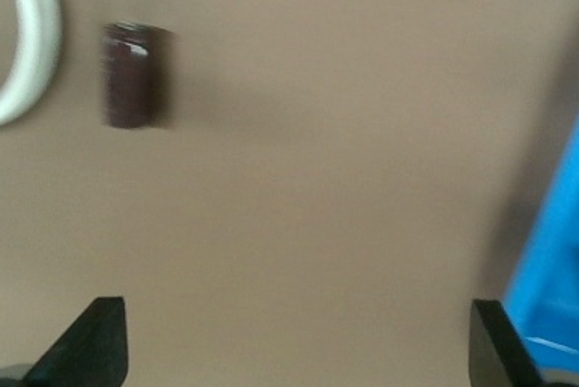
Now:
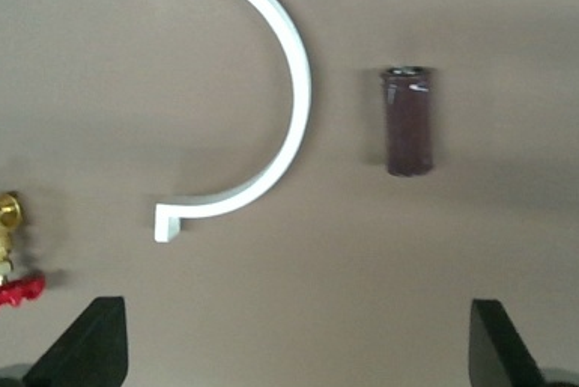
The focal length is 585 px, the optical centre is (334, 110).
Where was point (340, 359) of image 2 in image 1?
[73, 298]
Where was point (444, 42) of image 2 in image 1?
[181, 7]
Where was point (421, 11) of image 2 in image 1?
out of view
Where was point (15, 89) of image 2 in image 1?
out of view
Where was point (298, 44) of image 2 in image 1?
out of view
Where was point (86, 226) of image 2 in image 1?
out of view
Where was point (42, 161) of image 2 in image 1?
out of view
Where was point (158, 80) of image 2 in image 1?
out of view
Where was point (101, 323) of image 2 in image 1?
on the gripper
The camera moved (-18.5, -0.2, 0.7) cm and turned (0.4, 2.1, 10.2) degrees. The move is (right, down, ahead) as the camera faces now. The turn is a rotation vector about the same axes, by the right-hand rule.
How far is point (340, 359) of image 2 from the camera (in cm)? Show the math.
Match in image 1: (73, 298)
Lens distortion: small
With the camera's turn undone = (73, 298) rotated by (-0.4, -2.1, -10.2) degrees = (85, 352)
Disparity in x = 85 - 340 = -255 px
Pixels from centre = 85 - 334 = -249 px
Depth = (focal length * move right - pixels from centre * move ahead) / disparity = (585 * (-18.5) - (-249) * 0.7) / (-255) = (-10822.5 - (-174.3)) / (-255) = -10648.2 / (-255) = 41.8 cm
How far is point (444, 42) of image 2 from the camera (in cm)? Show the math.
Match in image 1: (181, 7)
Lens distortion: small
With the camera's turn undone = (181, 7) rotated by (-0.4, -2.1, -10.2) degrees = (142, 41)
Disparity in x = 142 - 444 = -302 px
Pixels from centre = 142 - 334 = -192 px
Depth = (focal length * move right - pixels from centre * move ahead) / disparity = (585 * (-18.5) - (-192) * 0.7) / (-302) = (-10822.5 - (-134.4)) / (-302) = -10688.1 / (-302) = 35.4 cm
